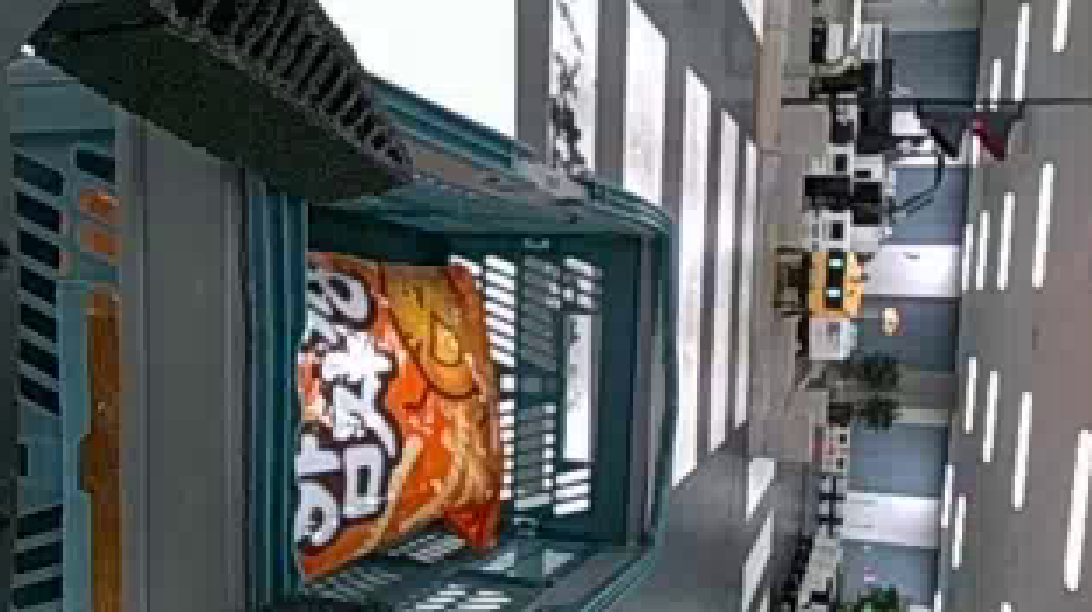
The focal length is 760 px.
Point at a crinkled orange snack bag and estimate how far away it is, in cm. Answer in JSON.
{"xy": [400, 452], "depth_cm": 33.5}
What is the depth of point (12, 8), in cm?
11.5
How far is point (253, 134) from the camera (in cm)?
18.6
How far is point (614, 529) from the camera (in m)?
0.477
